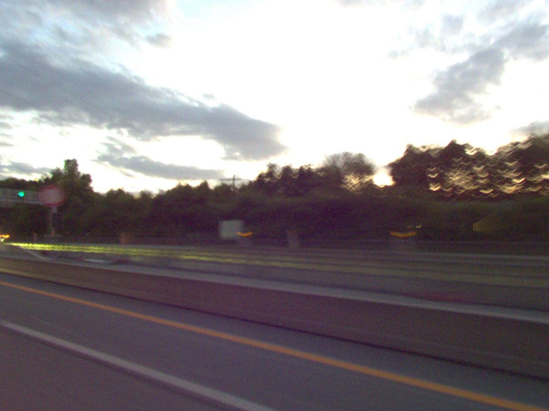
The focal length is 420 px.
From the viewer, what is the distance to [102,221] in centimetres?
6150

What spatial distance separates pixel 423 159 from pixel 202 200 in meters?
26.3

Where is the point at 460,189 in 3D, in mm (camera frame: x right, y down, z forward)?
(20075, -1709, 46428)

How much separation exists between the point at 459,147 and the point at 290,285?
4081 cm

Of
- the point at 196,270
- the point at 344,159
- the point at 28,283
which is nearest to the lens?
the point at 28,283

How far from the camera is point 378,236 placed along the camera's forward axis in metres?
33.3

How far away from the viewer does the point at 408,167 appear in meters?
49.5

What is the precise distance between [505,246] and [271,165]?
44.7 m

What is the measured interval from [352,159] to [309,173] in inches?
302

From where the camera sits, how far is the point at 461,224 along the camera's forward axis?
101 feet

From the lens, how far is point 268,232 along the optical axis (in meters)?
40.5

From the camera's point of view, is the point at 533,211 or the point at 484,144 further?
the point at 484,144

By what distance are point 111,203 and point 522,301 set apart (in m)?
63.5

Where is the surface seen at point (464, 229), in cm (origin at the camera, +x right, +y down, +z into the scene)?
(1356, 172, 3063)

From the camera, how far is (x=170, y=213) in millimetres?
51925

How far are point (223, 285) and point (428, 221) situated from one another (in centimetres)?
2348

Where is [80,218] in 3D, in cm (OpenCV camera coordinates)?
(-3241, 205, 6897)

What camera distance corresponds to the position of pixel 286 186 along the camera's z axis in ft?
210

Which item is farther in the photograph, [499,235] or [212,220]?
[212,220]

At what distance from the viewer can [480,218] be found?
30512mm

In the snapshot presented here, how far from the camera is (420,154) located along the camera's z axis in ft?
161

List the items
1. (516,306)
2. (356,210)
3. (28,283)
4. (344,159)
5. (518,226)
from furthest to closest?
1. (344,159)
2. (356,210)
3. (518,226)
4. (28,283)
5. (516,306)

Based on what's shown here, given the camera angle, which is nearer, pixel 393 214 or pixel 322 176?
pixel 393 214
